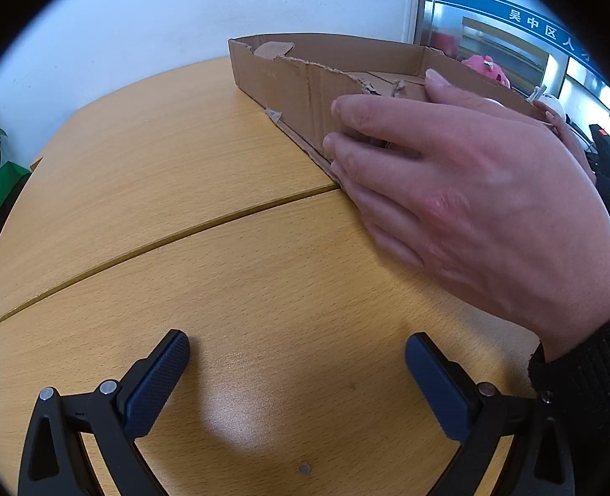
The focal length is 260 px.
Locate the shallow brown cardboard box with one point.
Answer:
[294, 81]

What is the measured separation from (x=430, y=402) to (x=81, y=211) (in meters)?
0.301

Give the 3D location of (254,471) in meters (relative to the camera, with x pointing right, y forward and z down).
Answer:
(-0.022, 0.082, 0.101)

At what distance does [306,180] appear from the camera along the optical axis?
0.201 m

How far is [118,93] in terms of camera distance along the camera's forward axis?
48.8 cm

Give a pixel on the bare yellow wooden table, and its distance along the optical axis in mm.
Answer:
[178, 169], 211 mm

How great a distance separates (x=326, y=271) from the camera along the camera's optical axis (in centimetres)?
15.0

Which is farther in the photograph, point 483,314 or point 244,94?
point 244,94

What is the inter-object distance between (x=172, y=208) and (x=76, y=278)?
0.323ft

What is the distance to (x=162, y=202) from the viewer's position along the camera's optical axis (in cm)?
18.4

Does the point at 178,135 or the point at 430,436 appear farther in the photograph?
the point at 178,135

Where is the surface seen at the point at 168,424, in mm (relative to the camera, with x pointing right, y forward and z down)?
(-67, 91, 87)

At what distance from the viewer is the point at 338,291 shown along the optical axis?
0.466 ft

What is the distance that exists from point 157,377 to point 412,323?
0.418ft

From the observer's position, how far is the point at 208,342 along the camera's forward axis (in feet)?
0.396

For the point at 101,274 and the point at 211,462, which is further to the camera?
the point at 101,274

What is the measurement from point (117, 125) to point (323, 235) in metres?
0.401

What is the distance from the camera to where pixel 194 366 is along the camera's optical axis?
11.2cm

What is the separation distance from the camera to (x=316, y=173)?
0.208m
